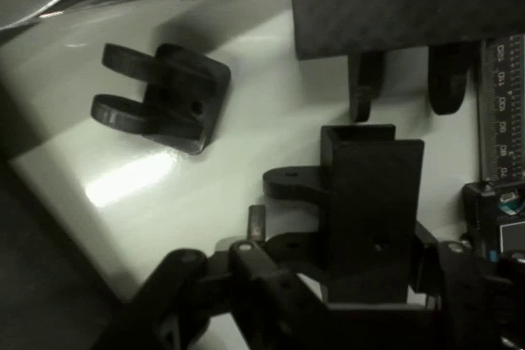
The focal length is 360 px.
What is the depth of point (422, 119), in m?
0.151
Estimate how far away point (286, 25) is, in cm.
14.2
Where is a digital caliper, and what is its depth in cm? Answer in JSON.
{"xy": [502, 150], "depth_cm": 15.0}
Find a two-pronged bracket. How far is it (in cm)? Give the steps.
Pixel: (182, 95)
Endpoints: (143, 136), (174, 44)
Apparent size = sqrt((174 - 143)^2 + (136 - 44)^2) = 97 px
True size: about 3.9 cm
Depth = focal length * true size / apparent size = 360 * 3.9 / 97 = 14.5 cm
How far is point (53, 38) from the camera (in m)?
0.148
